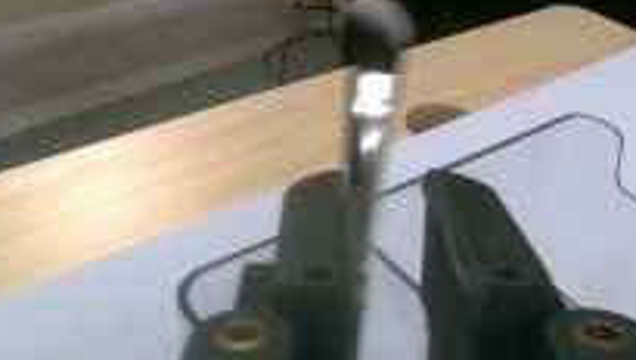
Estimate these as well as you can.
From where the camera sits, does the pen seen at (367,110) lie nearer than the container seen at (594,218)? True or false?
True.

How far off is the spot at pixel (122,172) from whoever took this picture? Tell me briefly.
I'd estimate 0.339 m.

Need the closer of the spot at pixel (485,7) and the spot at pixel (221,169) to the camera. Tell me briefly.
That would be the spot at pixel (221,169).

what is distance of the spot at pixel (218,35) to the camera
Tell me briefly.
Looks like 1.817 m.

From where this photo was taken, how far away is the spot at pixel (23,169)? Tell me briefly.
Maybe 0.335 m.

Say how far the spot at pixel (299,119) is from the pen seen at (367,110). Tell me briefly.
Around 0.278 m.

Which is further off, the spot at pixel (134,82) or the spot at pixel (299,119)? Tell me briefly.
The spot at pixel (134,82) is further away.

